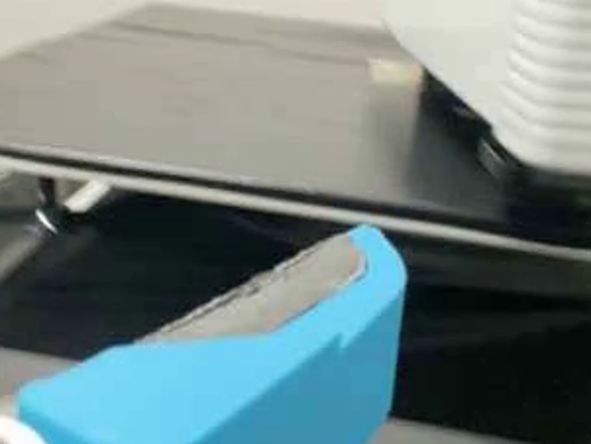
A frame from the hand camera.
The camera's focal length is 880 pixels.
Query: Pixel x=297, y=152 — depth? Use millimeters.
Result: It's 486 millimetres away.
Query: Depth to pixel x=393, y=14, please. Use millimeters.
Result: Approximately 646 millimetres.
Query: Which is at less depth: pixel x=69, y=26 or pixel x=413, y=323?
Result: That's pixel x=413, y=323.
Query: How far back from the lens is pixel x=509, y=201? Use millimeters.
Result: Looks like 443 millimetres.
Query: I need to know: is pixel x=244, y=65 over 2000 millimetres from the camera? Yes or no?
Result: No.
